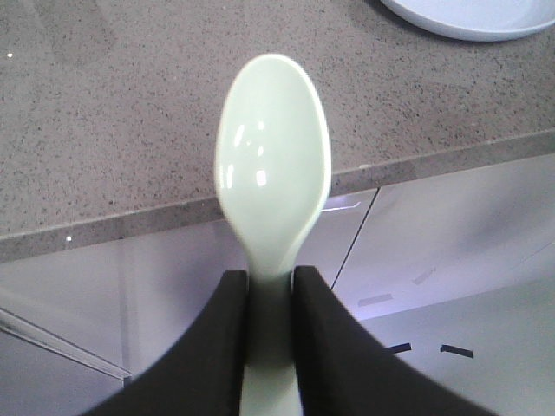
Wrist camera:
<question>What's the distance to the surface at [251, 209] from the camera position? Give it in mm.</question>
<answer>122mm</answer>
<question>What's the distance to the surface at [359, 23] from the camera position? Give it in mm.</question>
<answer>423mm</answer>
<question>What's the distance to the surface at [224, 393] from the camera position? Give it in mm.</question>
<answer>64mm</answer>
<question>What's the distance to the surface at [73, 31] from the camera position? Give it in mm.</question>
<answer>420mm</answer>
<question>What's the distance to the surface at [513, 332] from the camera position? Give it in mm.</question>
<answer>1049mm</answer>
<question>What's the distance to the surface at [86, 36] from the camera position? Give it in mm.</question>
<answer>416mm</answer>
